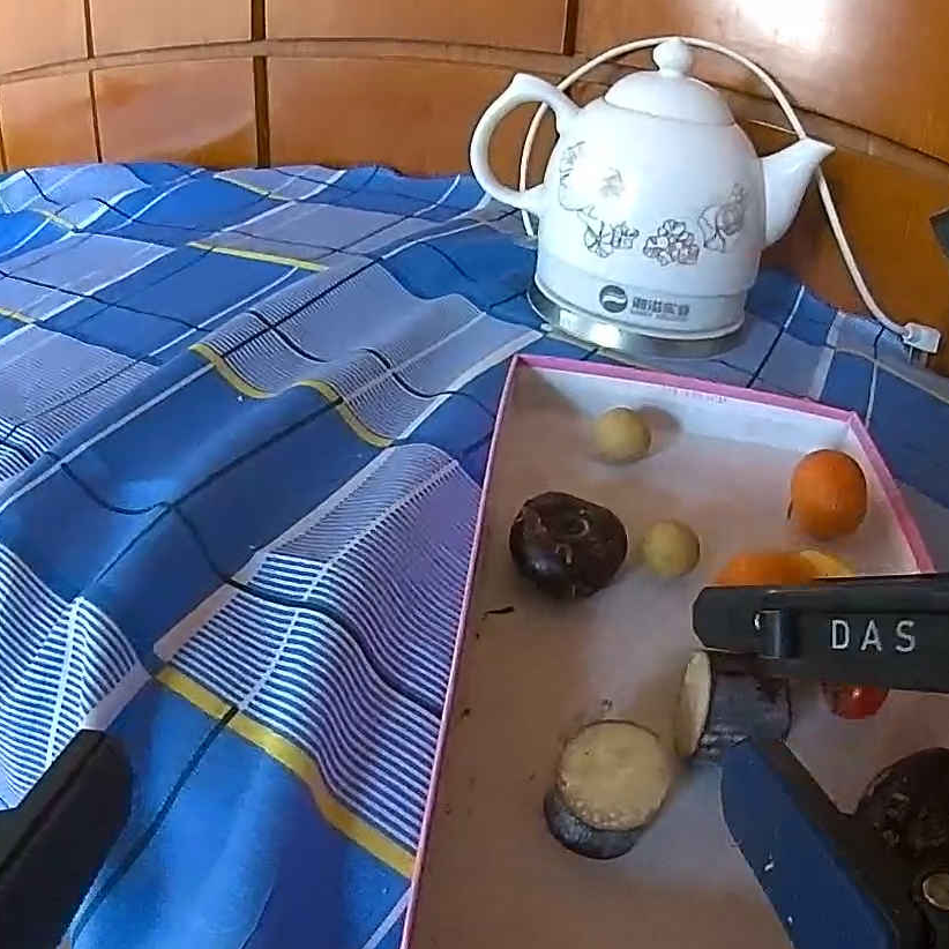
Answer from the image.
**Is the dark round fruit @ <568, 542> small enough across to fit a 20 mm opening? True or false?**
false

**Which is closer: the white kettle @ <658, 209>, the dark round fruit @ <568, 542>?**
the dark round fruit

